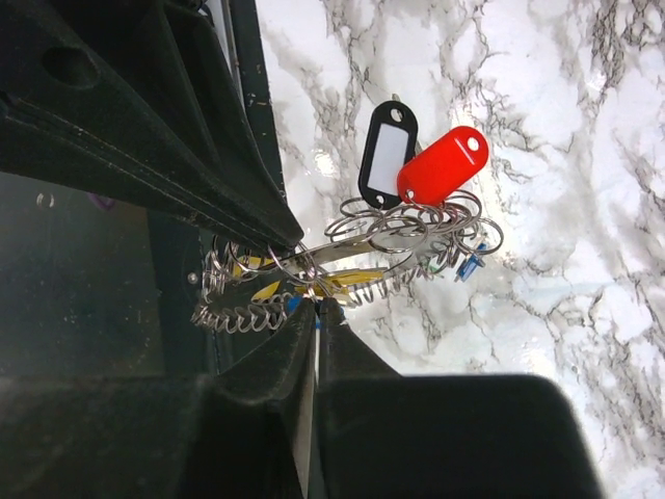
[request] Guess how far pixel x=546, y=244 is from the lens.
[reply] Pixel x=546, y=244 sits about 33.1 cm away.
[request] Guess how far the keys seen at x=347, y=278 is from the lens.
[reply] The keys seen at x=347, y=278 sits about 16.5 cm away.
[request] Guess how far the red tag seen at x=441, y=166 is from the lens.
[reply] The red tag seen at x=441, y=166 sits about 17.5 cm away.
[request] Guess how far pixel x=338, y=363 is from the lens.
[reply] Pixel x=338, y=363 sits about 8.5 cm away.
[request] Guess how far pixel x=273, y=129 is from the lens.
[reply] Pixel x=273, y=129 sits about 42.0 cm away.
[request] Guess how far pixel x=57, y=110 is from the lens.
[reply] Pixel x=57, y=110 sits about 8.5 cm away.
